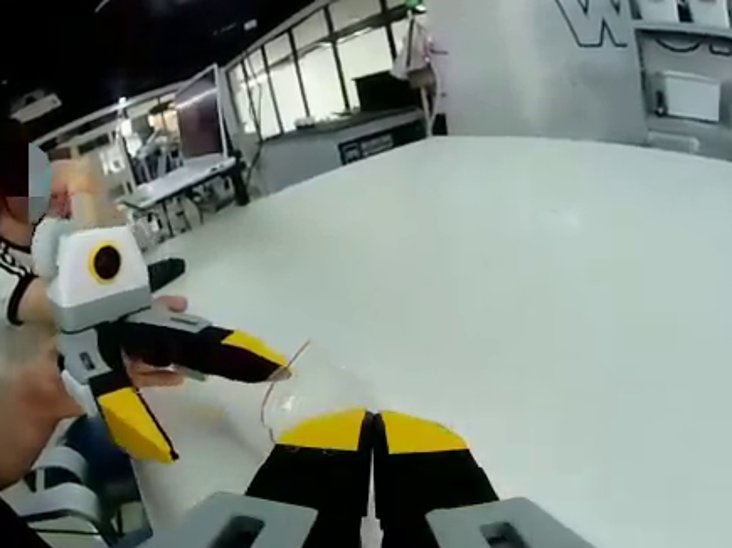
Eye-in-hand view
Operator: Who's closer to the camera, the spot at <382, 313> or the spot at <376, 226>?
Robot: The spot at <382, 313>.
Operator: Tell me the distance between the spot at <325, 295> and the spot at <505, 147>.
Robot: 79.5 centimeters.
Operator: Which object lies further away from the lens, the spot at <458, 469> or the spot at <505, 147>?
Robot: The spot at <505, 147>.
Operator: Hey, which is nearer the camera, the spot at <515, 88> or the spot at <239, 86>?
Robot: The spot at <515, 88>.
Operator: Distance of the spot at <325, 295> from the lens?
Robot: 42.3 centimeters.
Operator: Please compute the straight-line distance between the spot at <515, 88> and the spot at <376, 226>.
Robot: 230.4 centimeters.
